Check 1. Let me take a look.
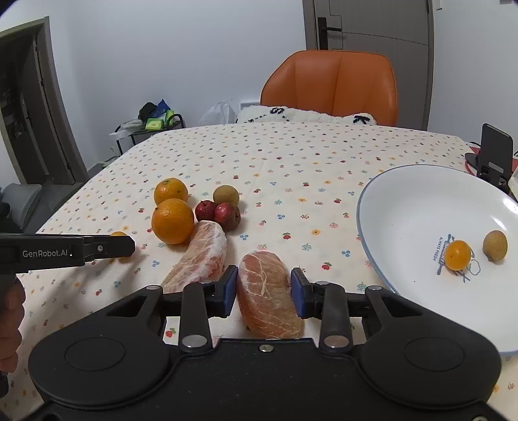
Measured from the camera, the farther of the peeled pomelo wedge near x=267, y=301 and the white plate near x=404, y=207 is the white plate.
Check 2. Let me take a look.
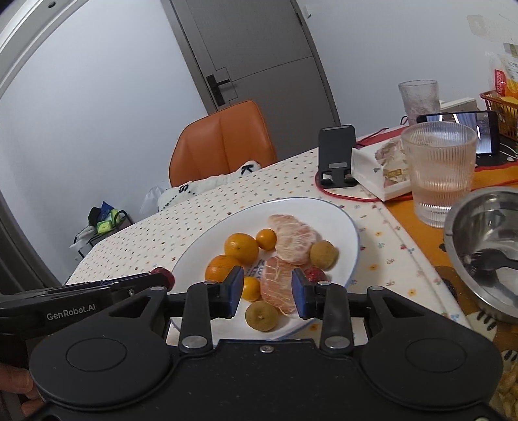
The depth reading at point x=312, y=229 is 26.5 cm.
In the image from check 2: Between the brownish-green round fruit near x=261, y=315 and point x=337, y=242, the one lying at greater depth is point x=337, y=242.
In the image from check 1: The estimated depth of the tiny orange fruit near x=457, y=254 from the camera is 13.7 cm.
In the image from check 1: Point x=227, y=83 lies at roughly 154.8 cm from the camera.
